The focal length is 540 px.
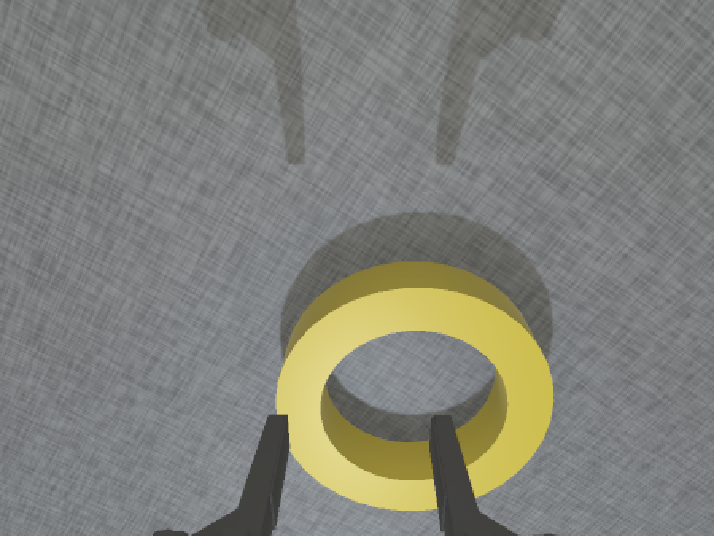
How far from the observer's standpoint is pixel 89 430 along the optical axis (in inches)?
10.16

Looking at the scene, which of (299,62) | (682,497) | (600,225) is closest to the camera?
(299,62)

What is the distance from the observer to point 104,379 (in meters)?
0.246

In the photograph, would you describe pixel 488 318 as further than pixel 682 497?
No

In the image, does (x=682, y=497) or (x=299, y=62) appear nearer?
(x=299, y=62)

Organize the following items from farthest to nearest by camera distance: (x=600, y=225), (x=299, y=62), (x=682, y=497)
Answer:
(x=682, y=497) > (x=600, y=225) > (x=299, y=62)

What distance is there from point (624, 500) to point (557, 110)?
198 mm

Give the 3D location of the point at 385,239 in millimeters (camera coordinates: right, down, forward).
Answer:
(11, -11, 214)

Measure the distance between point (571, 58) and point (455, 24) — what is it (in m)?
0.042

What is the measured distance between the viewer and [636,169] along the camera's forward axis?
0.201 metres

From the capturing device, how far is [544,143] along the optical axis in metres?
0.198

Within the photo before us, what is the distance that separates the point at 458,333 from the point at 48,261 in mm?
168

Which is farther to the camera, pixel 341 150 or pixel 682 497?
pixel 682 497

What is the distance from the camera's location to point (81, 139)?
201mm

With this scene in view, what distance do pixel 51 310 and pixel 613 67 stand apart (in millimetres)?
240

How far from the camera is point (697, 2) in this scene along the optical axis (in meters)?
0.178

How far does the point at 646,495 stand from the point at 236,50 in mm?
276

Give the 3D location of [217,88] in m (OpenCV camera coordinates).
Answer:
(-0.050, -0.064, 0.192)

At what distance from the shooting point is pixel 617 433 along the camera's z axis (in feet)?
0.826

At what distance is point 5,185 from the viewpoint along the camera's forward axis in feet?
0.685

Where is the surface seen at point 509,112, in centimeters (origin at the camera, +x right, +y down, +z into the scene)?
(5.5, -5.6, 19.3)

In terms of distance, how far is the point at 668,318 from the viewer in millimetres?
226

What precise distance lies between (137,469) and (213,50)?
0.203 m
